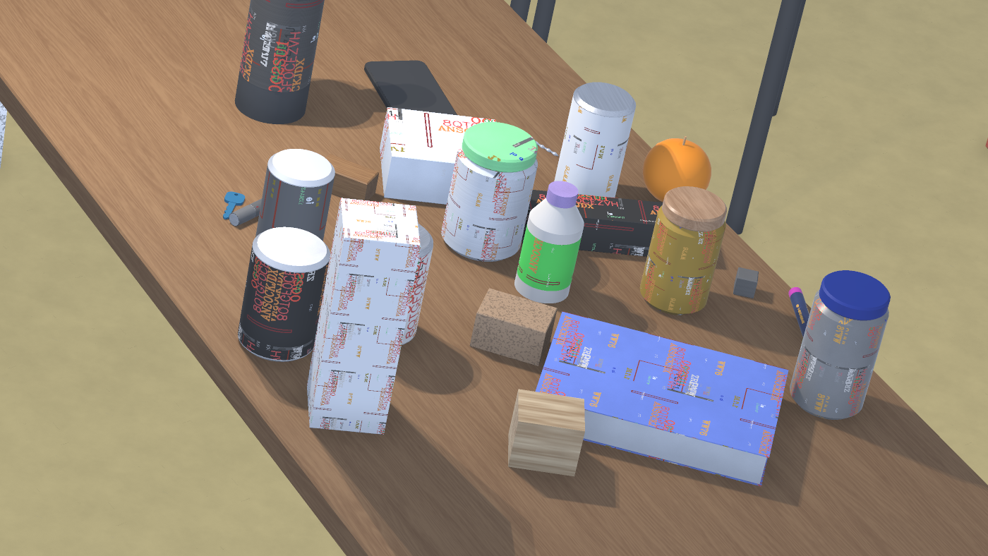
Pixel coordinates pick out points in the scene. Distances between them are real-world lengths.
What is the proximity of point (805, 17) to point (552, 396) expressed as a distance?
8.541 ft

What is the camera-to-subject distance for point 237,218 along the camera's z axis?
341.9cm

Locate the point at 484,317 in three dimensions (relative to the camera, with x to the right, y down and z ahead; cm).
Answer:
(-0.9, 3.9, 330.0)

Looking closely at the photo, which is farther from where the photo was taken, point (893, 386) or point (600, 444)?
point (893, 386)

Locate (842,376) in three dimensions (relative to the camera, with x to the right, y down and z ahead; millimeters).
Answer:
(336, 95, 3291)

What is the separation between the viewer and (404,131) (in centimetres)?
353.9

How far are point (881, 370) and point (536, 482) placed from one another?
174.7cm

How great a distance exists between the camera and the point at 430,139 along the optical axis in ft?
11.597

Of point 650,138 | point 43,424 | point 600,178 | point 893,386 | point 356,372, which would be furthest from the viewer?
point 650,138

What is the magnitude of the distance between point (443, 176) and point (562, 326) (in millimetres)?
275

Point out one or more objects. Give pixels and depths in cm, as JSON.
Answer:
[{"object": "jar", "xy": [490, 192], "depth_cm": 340.2}]

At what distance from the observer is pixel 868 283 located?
329.1 centimetres

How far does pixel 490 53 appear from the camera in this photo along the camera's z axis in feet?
12.526

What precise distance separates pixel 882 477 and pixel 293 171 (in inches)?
25.07

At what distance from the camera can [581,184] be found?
3551 millimetres

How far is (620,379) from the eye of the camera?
3256mm

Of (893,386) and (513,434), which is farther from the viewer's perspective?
(893,386)

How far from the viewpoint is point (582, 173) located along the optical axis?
3544mm
